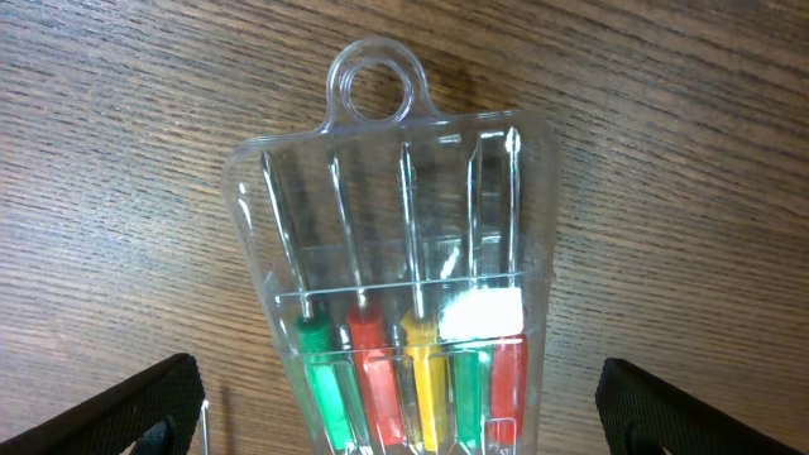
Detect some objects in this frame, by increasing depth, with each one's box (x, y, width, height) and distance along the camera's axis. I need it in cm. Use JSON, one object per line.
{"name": "thin metal rod", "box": [506, 128, 15, 145], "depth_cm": 10.0}
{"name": "thin metal rod", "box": [399, 143, 27, 178], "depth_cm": 10.4}
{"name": "thin metal rod", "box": [329, 150, 39, 162], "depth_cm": 10.4}
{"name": "thin metal rod", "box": [262, 153, 53, 168], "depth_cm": 11.0}
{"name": "thin metal rod", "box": [466, 135, 17, 142], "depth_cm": 11.1}
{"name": "clear plastic case", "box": [222, 38, 339, 417], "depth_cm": 11.3}
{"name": "red screwdriver", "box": [329, 152, 78, 294], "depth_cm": 12.5}
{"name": "yellow screwdriver", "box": [399, 143, 48, 309], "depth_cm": 12.5}
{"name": "green screwdriver", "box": [453, 135, 40, 315], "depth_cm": 12.6}
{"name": "red screwdriver", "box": [488, 128, 40, 318], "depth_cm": 12.9}
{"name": "green screwdriver", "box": [262, 153, 103, 297], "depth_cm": 12.9}

